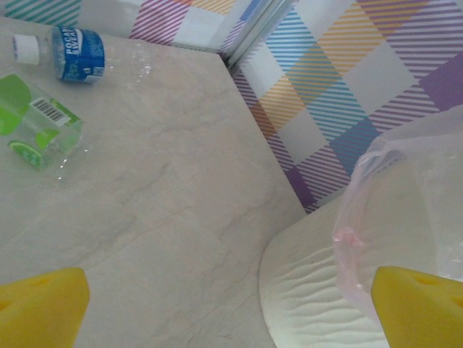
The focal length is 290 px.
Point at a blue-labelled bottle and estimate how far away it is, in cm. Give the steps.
Position in the image: (76, 52)
Endpoints: (57, 76), (61, 27)
Span in the image = √((61 − 57)² + (76 − 27)²) = 49 px
True span ≈ 5.8 cm
Distance = focal length × true span ÷ span in the image = 290 × 5.8 ÷ 49 = 34.3 cm
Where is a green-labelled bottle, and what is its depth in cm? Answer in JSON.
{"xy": [37, 124], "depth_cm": 26.7}
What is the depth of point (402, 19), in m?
0.436
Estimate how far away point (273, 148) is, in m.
0.651
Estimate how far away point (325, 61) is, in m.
0.533
